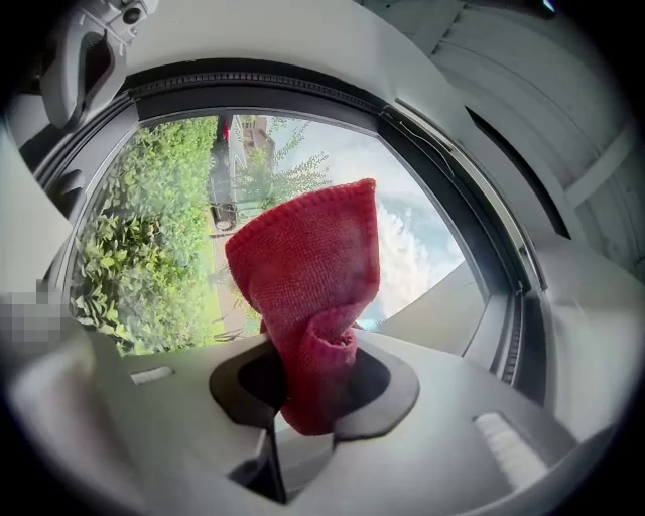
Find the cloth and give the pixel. (307, 293)
